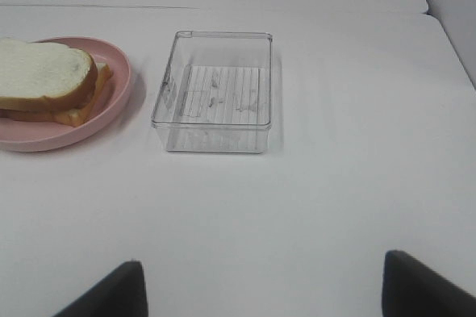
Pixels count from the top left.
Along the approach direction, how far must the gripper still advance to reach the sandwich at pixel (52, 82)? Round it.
around 39 cm
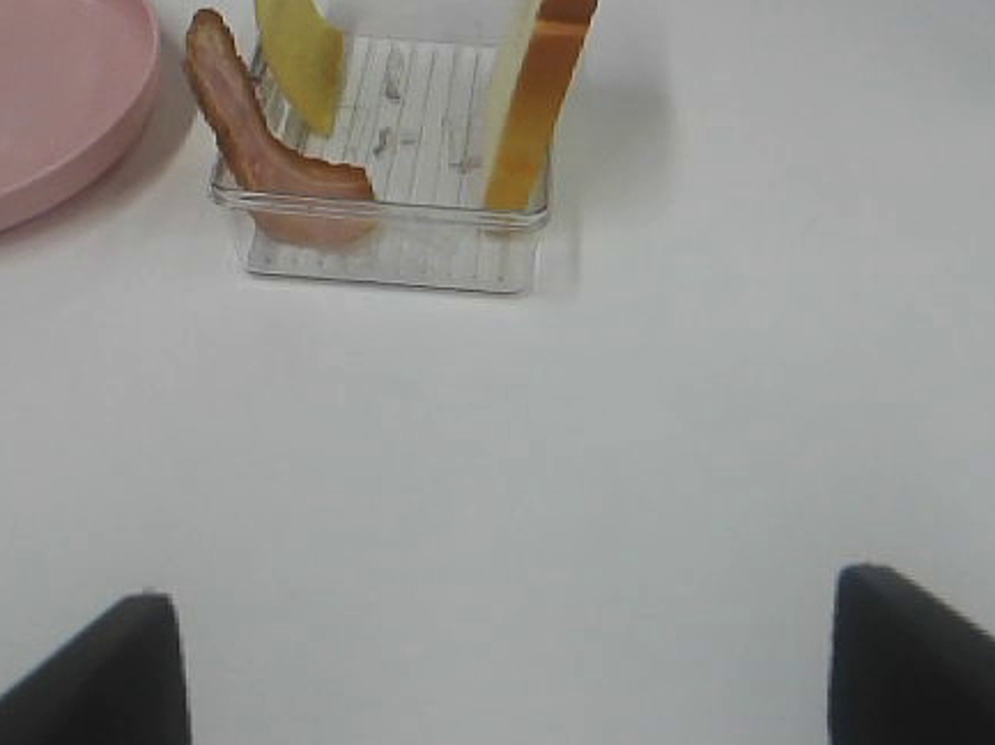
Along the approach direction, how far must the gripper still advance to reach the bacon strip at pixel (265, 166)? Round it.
around 36 cm
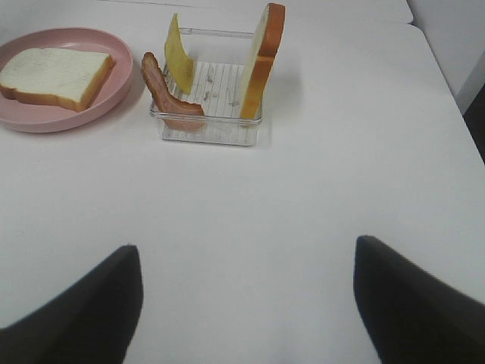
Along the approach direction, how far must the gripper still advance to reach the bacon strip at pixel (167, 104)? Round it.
around 36 cm
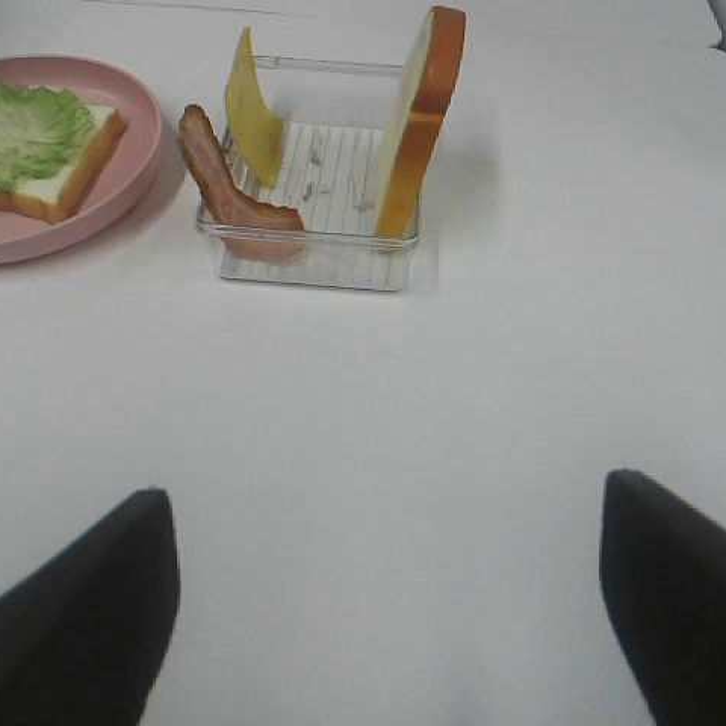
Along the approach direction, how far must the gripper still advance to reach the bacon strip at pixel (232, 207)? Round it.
around 36 cm
